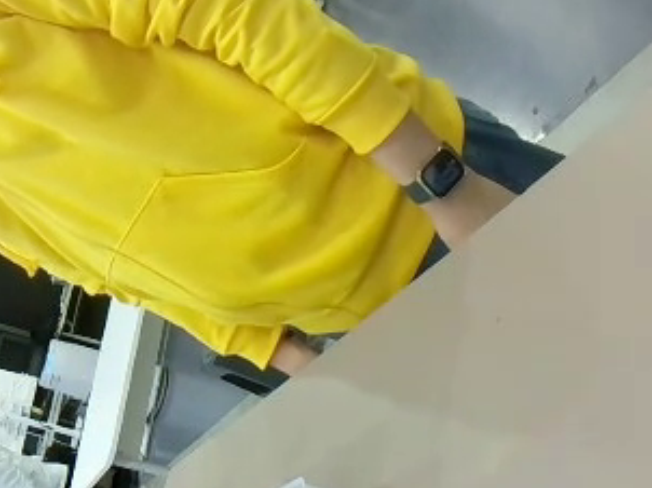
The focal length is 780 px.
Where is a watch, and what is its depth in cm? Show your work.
Location: (443, 173)
Edge pixels: (417, 202), (457, 156)
Apparent size = √((457 - 417)² + (202 - 156)²) = 61 px
Actual size ≈ 5.7 cm
Depth = focal length · actual size / apparent size = 780 · 5.7 / 61 = 72.9 cm
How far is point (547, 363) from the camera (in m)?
0.505
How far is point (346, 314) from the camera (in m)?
0.882
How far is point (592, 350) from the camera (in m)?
0.463
